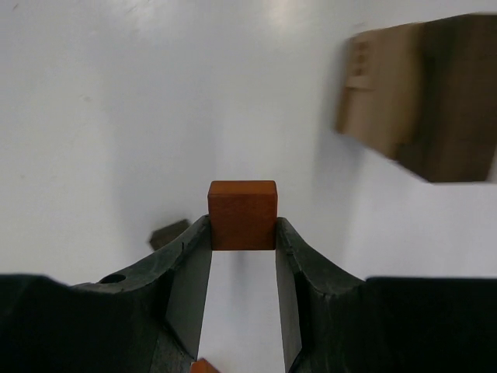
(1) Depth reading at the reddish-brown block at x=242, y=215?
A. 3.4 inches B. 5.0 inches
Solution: B. 5.0 inches
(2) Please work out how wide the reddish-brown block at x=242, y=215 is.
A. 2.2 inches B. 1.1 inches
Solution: B. 1.1 inches
